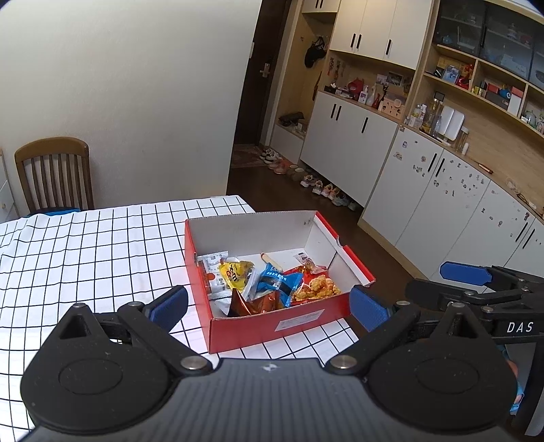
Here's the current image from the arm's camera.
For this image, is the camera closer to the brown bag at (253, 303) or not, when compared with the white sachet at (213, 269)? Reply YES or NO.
YES
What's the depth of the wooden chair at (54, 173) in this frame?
84.5 cm
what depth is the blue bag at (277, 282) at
42.8 cm
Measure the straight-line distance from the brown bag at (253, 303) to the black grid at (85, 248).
37.1 cm
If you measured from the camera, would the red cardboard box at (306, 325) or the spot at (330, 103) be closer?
The red cardboard box at (306, 325)
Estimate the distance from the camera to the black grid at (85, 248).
42.9 cm
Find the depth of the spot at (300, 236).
55.0 cm
